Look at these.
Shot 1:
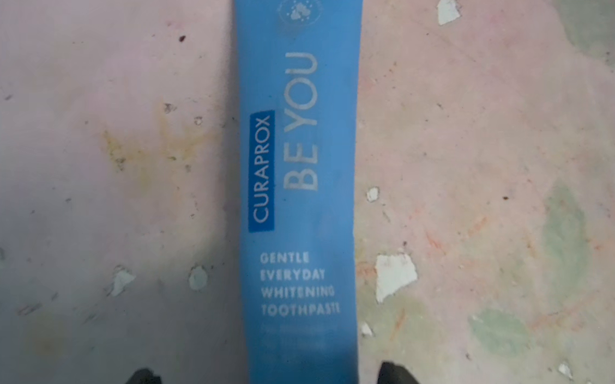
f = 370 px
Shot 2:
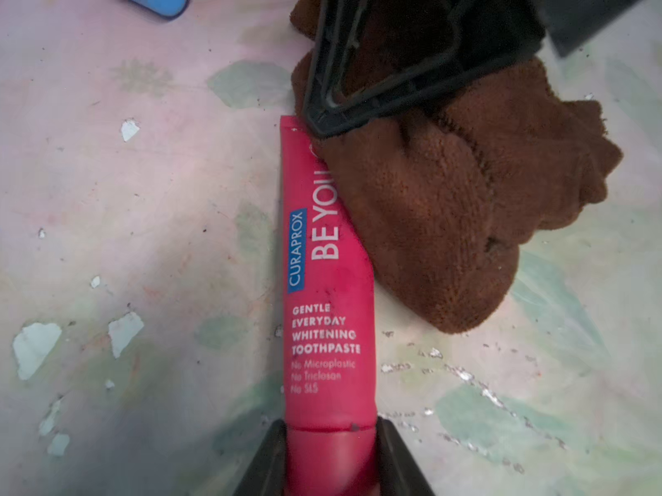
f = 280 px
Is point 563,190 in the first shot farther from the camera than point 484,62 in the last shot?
Yes
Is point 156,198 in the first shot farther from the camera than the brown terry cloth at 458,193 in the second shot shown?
Yes
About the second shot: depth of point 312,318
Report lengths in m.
0.091 m
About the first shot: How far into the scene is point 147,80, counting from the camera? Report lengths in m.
0.115 m
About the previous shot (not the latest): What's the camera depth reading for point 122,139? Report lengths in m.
0.112 m
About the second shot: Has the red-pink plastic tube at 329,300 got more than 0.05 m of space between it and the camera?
Yes
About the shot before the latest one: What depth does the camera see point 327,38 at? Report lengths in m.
0.108 m
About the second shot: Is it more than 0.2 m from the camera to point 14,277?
No
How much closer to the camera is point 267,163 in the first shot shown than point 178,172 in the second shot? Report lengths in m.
0.031 m
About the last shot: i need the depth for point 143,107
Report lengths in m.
0.143 m
